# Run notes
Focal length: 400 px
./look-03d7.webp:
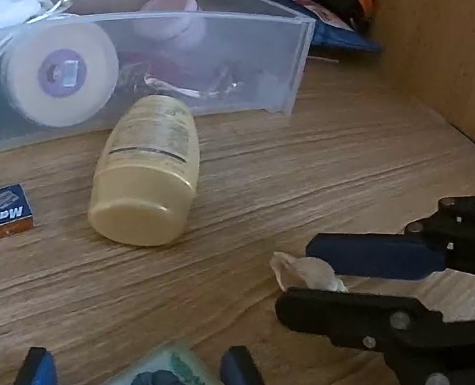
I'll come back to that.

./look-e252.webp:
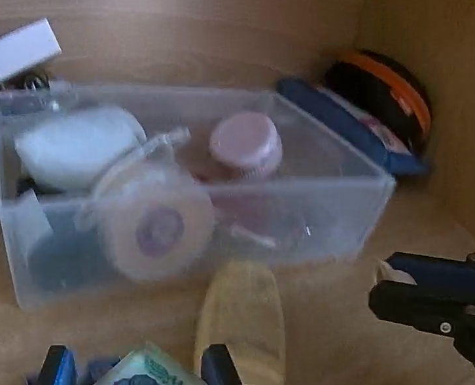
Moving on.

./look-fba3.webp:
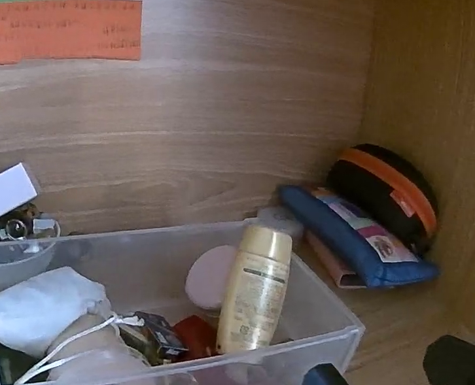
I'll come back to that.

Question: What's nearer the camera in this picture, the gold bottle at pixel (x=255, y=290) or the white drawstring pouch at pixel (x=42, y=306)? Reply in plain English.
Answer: Comparing the gold bottle at pixel (x=255, y=290) with the white drawstring pouch at pixel (x=42, y=306), the nearer to the camera is the white drawstring pouch.

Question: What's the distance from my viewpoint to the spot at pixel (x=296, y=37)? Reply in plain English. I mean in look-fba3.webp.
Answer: From the look of it, the spot at pixel (x=296, y=37) is 46.8 cm from the camera.

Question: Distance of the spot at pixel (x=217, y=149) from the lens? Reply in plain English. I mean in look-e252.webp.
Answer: The camera depth at the spot at pixel (x=217, y=149) is 34.8 cm.

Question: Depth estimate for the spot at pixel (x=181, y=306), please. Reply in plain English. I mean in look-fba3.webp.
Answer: From the look of it, the spot at pixel (x=181, y=306) is 35.4 cm from the camera.

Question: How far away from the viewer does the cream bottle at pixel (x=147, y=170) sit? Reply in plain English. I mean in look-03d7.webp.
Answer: From the lens, the cream bottle at pixel (x=147, y=170) is about 16.7 cm away.

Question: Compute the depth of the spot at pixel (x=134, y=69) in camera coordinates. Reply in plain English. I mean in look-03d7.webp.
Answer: In camera coordinates, the spot at pixel (x=134, y=69) has a depth of 21.9 cm.

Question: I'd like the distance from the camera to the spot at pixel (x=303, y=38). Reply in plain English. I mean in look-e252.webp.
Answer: The camera depth at the spot at pixel (x=303, y=38) is 52.5 cm.

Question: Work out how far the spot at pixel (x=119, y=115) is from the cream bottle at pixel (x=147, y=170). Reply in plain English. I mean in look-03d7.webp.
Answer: The distance of the spot at pixel (x=119, y=115) from the cream bottle at pixel (x=147, y=170) is about 8.3 cm.

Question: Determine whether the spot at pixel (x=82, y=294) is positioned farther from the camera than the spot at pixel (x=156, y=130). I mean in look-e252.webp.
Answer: No

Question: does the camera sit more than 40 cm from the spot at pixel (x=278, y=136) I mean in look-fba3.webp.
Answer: Yes

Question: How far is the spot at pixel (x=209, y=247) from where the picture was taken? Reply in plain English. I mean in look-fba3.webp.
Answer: The z-distance from the camera to the spot at pixel (x=209, y=247) is 36.4 cm.

